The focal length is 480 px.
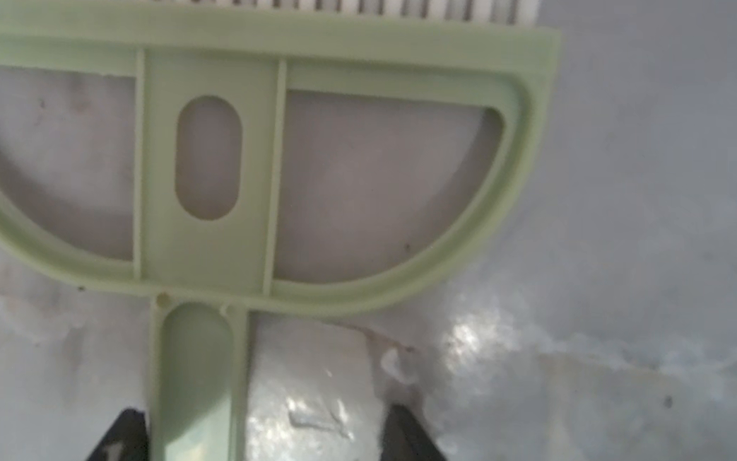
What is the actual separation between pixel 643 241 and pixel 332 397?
2.50 inches

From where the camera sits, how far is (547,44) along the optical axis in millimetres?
82

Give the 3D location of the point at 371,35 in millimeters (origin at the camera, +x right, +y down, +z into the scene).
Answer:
(0, -30, 78)

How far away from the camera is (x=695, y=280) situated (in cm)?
10.1

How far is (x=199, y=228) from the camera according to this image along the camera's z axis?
0.088 meters

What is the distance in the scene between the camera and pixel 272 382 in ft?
0.331

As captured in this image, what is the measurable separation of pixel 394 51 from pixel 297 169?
0.026m

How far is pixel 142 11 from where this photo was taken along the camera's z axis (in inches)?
2.76

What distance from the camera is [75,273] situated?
0.085 m

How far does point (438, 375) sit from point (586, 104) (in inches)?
2.13

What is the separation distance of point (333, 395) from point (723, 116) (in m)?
0.083

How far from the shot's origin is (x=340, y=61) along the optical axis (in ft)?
0.258

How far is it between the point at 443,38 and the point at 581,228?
4.1 centimetres

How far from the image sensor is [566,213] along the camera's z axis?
9.5 centimetres

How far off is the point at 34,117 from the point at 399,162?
0.070 m

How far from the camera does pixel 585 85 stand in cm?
8.8

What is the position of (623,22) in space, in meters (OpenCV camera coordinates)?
(0.041, -0.033, 0.085)

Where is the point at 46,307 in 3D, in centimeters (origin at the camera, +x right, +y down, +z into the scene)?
(-6.7, 1.6, 9.1)
